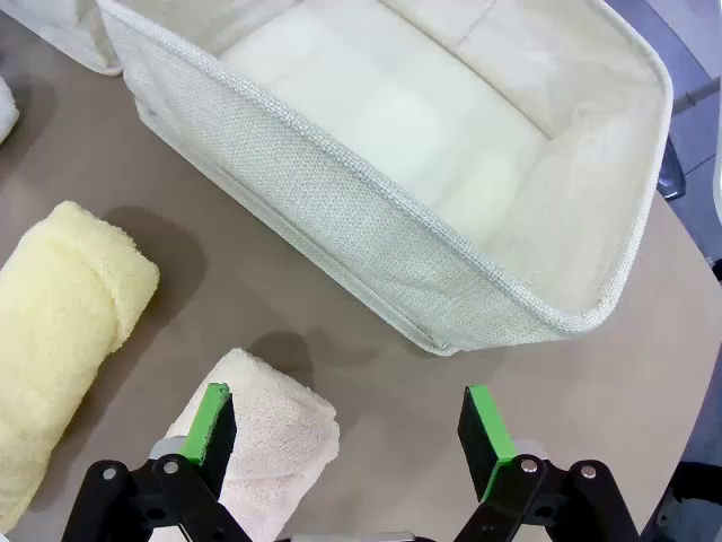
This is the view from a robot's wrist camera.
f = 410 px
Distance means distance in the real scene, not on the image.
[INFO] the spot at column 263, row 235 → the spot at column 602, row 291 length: 18.6 centimeters
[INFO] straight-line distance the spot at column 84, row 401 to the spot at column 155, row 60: 20.0 centimeters
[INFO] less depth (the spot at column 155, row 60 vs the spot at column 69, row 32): The spot at column 155, row 60
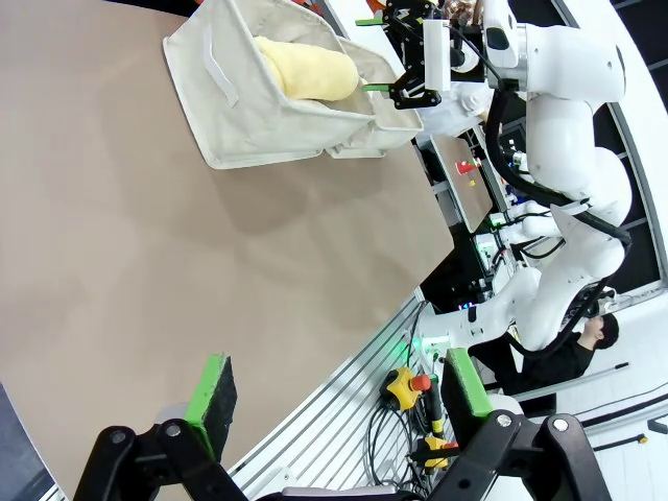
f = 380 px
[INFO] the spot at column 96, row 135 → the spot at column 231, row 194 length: 18.7 centimeters
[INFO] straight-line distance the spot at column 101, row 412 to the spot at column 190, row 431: 23.4 centimeters
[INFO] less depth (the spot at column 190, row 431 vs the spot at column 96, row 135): The spot at column 190, row 431
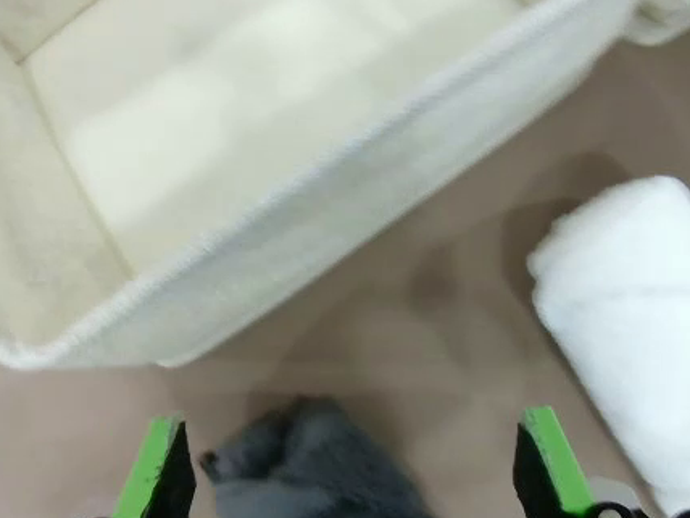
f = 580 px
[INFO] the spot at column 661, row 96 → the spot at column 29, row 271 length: 32.4 centimeters
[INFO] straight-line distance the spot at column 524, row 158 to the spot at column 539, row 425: 18.7 centimeters
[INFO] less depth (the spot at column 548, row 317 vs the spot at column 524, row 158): The spot at column 548, row 317
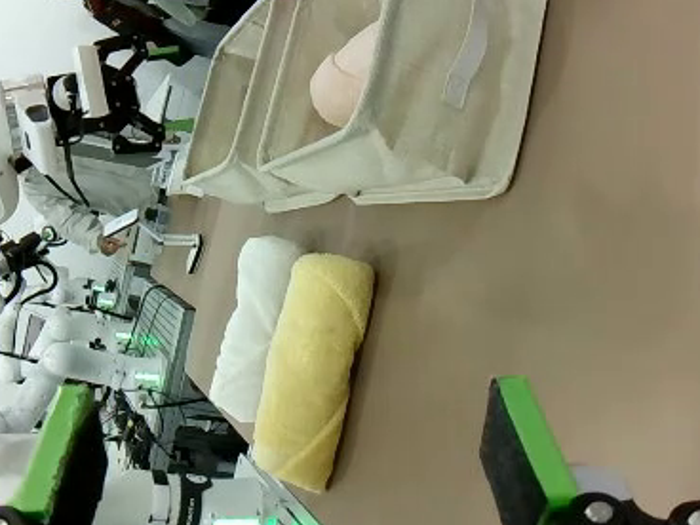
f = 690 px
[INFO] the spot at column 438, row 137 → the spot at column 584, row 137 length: 10.1 centimeters
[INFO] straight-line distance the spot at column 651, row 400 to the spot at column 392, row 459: 26.2 centimeters
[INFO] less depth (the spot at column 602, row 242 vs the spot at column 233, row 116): The spot at column 602, row 242
